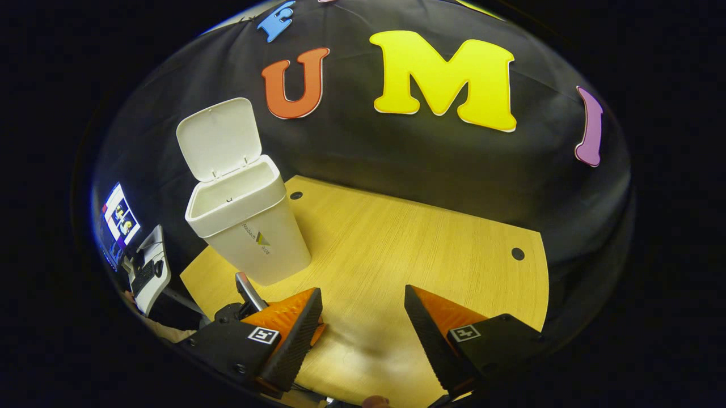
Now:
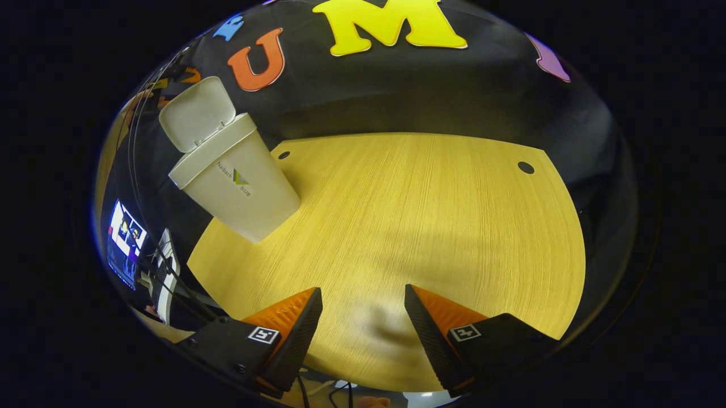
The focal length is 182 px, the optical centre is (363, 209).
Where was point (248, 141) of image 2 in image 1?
[276, 207]
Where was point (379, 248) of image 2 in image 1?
[380, 317]
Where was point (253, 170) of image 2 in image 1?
[275, 233]
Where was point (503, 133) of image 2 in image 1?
[509, 215]
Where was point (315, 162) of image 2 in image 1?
[329, 214]
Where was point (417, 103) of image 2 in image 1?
[441, 179]
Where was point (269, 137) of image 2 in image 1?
[285, 170]
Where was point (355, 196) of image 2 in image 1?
[365, 265]
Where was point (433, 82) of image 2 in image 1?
[462, 163]
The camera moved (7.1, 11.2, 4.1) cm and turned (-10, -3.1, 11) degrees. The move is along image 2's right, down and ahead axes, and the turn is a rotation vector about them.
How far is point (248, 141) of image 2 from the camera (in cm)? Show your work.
Same point in image 1: (276, 207)
Lens distortion: too large to triangulate
Estimated depth ≈ 26.1 cm
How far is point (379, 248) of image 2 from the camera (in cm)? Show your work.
Same point in image 1: (380, 317)
Lens distortion: too large to triangulate
Estimated depth ≈ 32.4 cm
